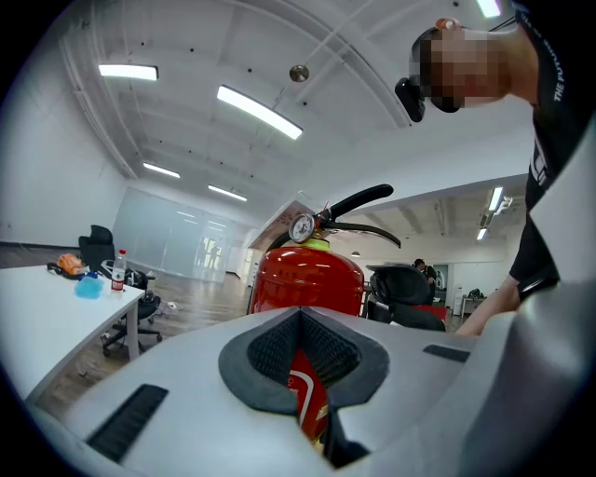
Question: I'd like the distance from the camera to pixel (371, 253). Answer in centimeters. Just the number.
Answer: 517.1

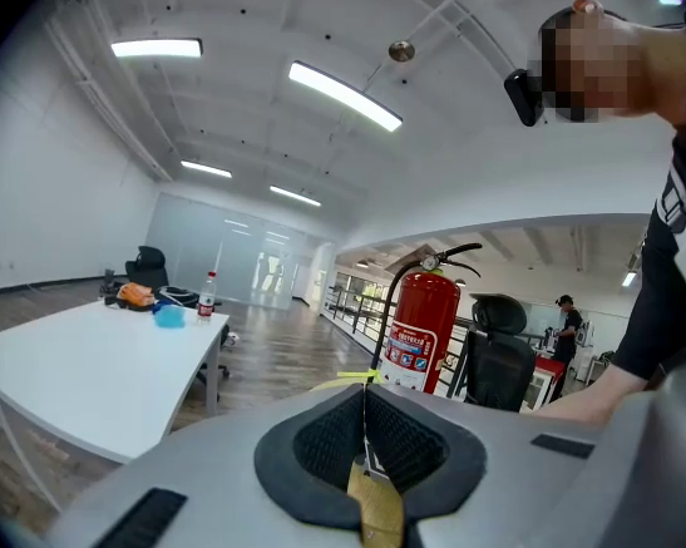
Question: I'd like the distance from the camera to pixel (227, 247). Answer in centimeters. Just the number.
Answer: 465.7

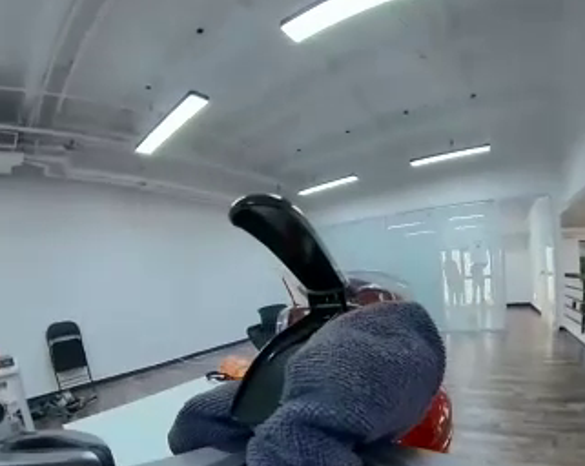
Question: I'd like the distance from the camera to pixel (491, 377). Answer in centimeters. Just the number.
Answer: 213.4

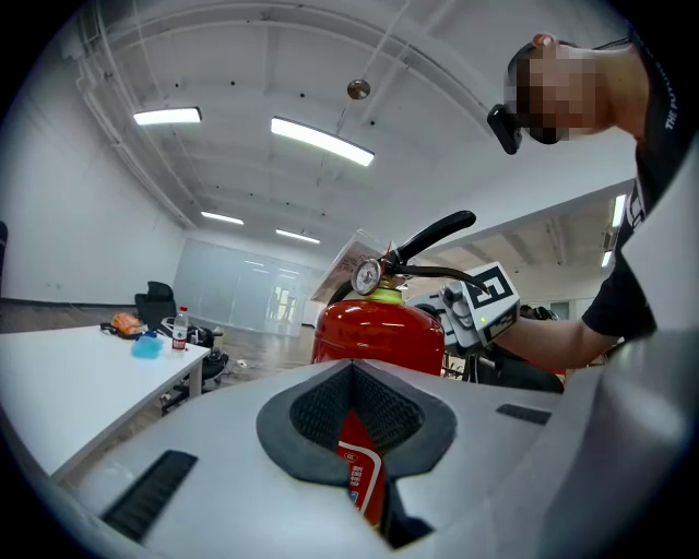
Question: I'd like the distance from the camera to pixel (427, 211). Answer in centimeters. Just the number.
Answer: 235.7

